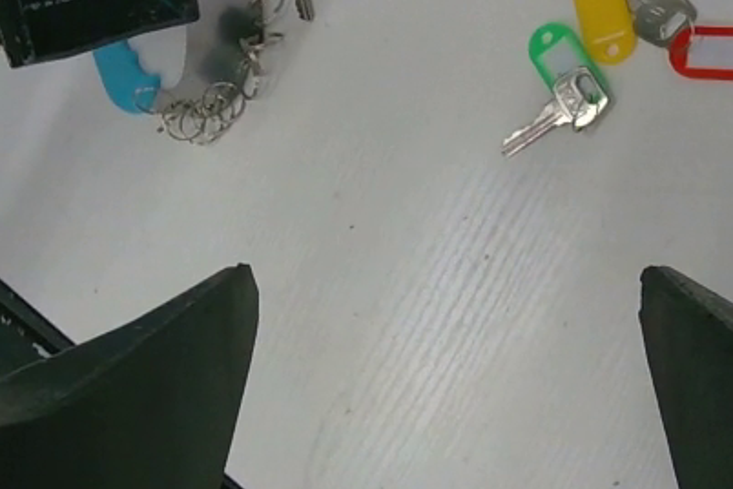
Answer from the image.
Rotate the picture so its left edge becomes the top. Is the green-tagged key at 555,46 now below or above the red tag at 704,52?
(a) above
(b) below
(a)
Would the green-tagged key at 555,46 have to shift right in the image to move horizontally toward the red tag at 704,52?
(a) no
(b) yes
(b)
